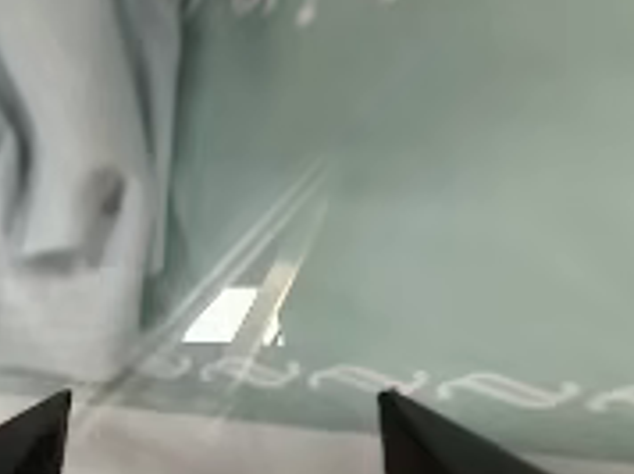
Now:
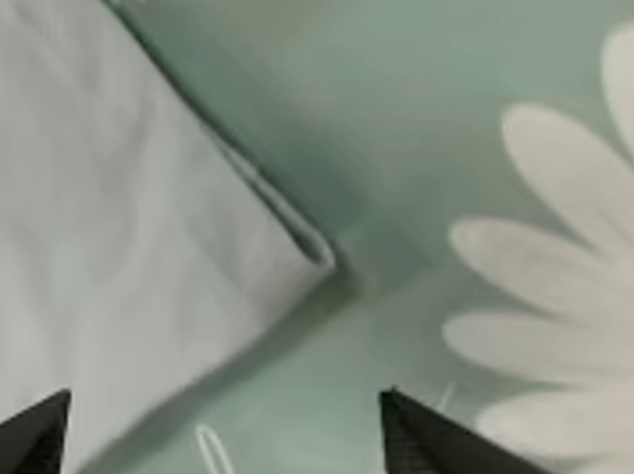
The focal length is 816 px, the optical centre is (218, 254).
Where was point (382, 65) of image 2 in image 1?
out of view
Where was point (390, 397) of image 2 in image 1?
on the gripper
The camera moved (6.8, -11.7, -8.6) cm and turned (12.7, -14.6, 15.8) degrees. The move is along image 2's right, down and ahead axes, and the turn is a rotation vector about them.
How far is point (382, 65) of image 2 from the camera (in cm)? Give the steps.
Same point in image 1: out of view, so can't triangulate
Depth by eye ≈ 15.3 cm
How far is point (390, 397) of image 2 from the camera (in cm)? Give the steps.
Same point in image 1: it moves with the camera, so can't triangulate
Depth by eye ≈ 19.1 cm
